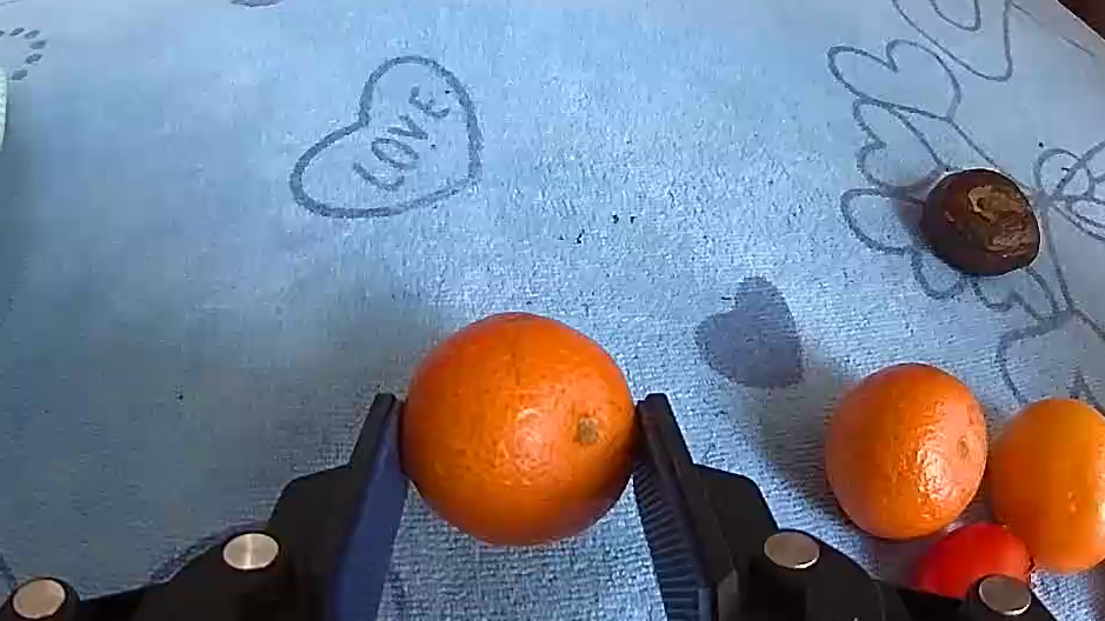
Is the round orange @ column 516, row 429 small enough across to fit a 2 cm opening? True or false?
False
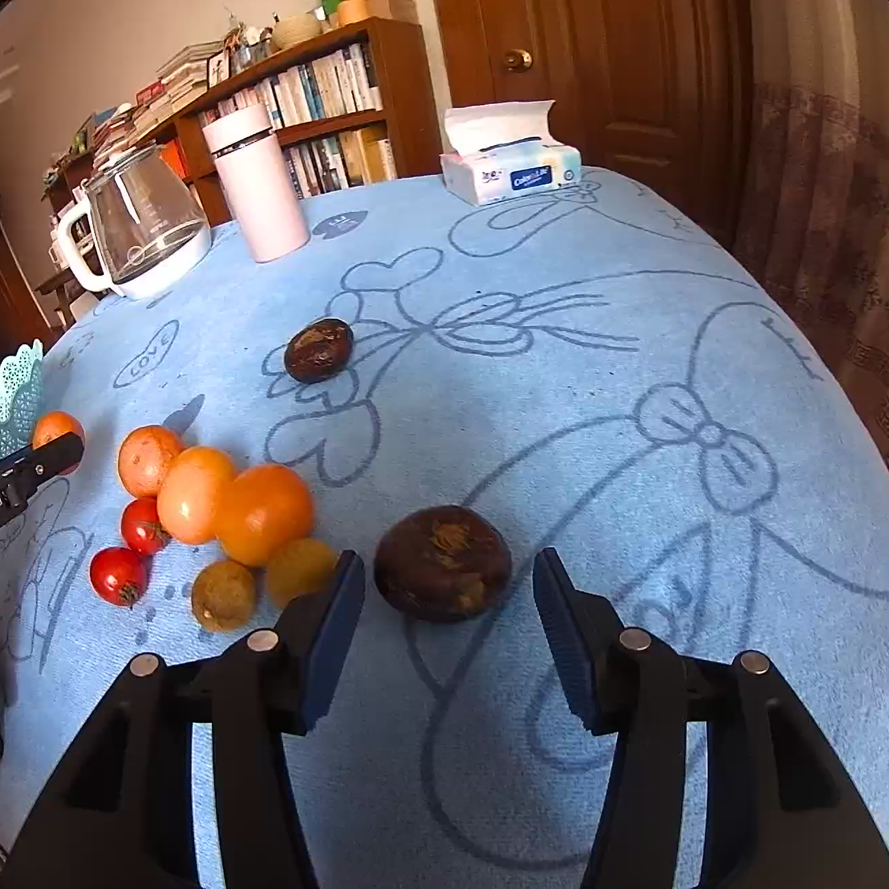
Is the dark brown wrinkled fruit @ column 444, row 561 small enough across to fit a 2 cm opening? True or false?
False
